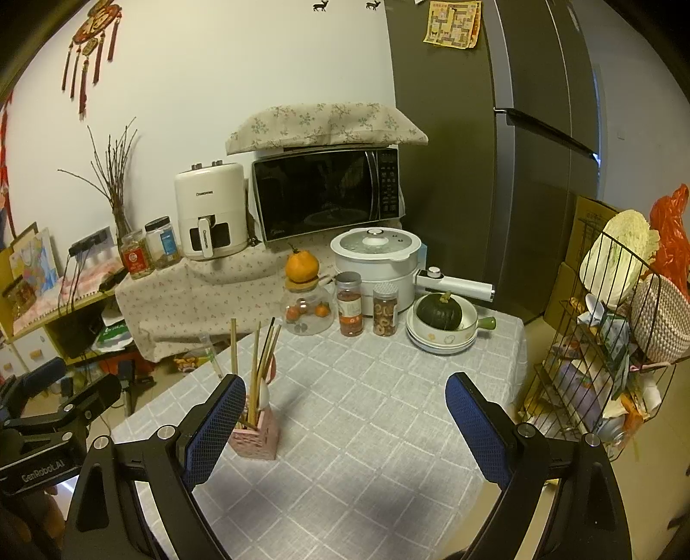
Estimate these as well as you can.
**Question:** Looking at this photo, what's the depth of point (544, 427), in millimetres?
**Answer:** It's roughly 456 millimetres from the lens.

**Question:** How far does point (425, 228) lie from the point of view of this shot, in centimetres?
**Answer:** Estimated at 102.8 centimetres.

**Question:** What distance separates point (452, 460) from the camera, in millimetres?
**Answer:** Maybe 347 millimetres.

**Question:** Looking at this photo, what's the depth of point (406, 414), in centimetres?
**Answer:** It's 43.7 centimetres away.

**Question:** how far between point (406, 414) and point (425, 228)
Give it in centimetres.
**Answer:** 80.5 centimetres or so.

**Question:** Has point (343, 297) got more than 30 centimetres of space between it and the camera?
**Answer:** yep

